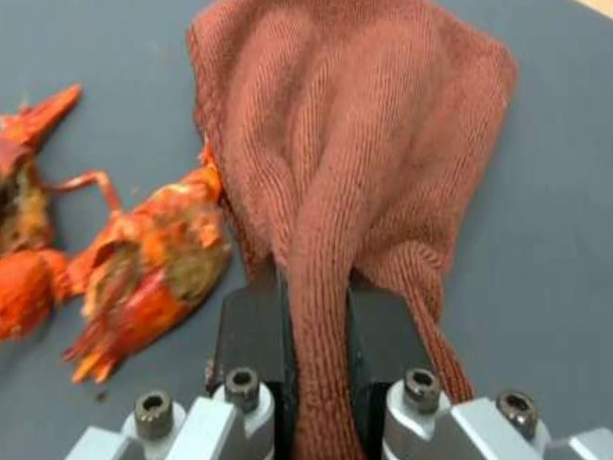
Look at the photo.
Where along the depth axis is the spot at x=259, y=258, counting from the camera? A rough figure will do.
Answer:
around 6in
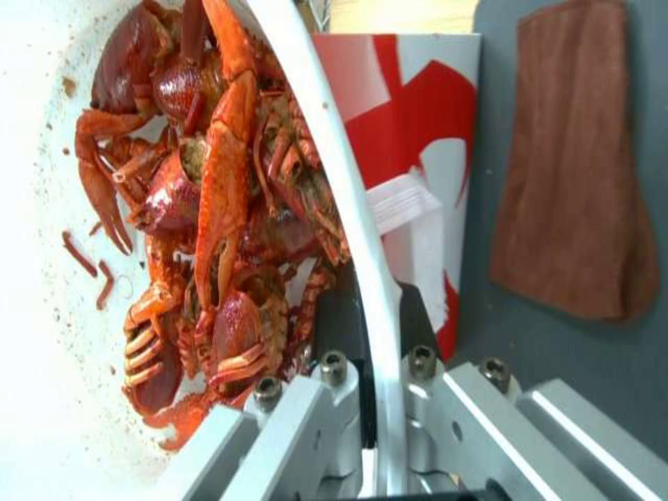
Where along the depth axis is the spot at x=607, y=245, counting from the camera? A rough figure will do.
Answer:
around 12in
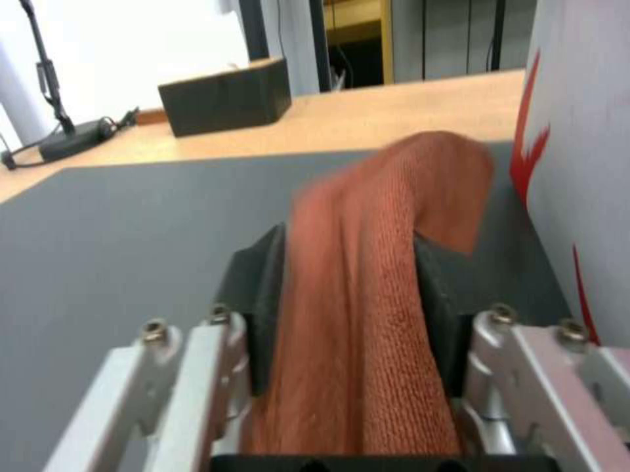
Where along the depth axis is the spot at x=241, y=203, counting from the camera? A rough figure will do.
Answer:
around 16in
